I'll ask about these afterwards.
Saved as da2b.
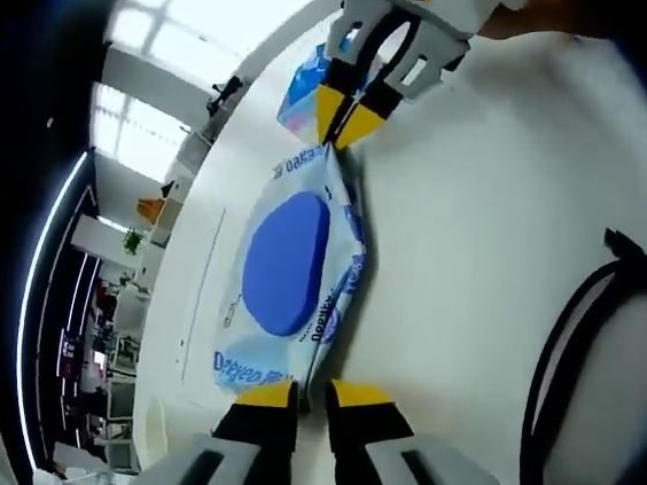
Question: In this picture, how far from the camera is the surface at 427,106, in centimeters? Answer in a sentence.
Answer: The surface at 427,106 appears at a camera distance of 16.5 centimeters.

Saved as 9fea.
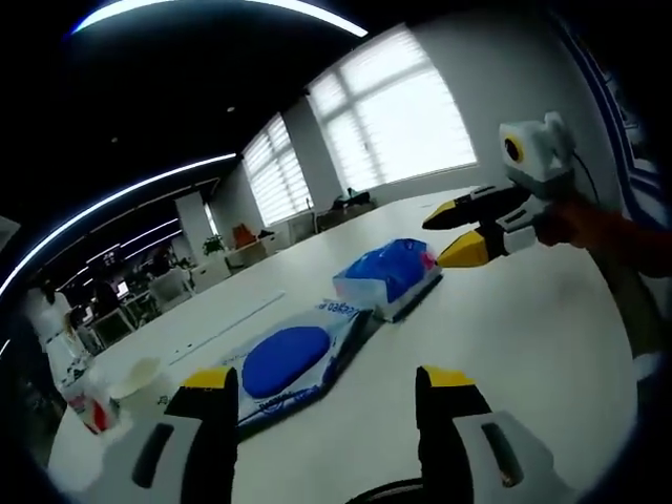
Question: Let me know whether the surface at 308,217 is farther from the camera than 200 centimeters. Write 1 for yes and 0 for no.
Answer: 1

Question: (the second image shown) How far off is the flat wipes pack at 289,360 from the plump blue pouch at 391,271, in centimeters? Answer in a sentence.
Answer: The distance of the plump blue pouch at 391,271 from the flat wipes pack at 289,360 is about 15.6 centimeters.

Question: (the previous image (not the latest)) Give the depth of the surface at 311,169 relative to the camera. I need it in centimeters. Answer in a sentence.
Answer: The surface at 311,169 appears at a camera distance of 19.6 centimeters.

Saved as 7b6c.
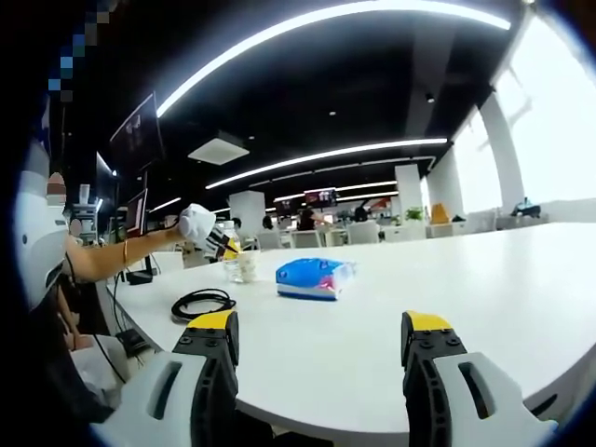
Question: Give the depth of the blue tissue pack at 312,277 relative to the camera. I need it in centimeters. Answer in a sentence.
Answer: The distance from the camera to the blue tissue pack at 312,277 comes out to 37.4 centimeters.

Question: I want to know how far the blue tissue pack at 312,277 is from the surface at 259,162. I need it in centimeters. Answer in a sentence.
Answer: Taking depth into account, the blue tissue pack at 312,277 and the surface at 259,162 are 513.9 centimeters apart.

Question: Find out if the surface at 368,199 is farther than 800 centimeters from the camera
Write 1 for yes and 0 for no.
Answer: 0

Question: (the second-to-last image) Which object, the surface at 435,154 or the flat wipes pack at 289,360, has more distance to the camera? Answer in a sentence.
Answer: Of the pair the surface at 435,154 and the flat wipes pack at 289,360, the one farther out is the surface at 435,154.

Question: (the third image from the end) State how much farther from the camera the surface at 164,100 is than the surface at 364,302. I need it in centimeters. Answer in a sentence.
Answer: Relative to the camera, the surface at 164,100 is deeper than the surface at 364,302 by 218.7 centimeters.

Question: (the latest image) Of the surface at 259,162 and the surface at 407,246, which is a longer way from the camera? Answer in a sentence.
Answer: Comparing the surface at 407,246 and the surface at 259,162, the more distant object is the surface at 259,162.

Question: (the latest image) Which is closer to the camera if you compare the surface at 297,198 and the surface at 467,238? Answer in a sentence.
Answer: Out of the surface at 297,198 and the surface at 467,238, closest to the camera is the surface at 467,238.

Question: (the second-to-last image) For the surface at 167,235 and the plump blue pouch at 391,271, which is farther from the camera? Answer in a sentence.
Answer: Comparing the surface at 167,235 with the plump blue pouch at 391,271, the object at greater depth is the surface at 167,235.

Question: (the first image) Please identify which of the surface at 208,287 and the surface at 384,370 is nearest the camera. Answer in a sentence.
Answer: Out of the surface at 208,287 and the surface at 384,370, closest to the camera is the surface at 384,370.

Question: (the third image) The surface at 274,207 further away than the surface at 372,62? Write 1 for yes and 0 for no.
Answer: 1

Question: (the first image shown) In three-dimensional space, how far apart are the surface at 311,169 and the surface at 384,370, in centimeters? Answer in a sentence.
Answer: As the crow flies, the surface at 311,169 to the surface at 384,370 is 15.9 centimeters.

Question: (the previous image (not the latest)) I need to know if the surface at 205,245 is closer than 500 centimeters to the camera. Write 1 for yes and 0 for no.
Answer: 1

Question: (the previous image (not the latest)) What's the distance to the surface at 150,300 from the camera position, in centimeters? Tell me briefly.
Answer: The surface at 150,300 is at a depth of 215.0 centimeters.

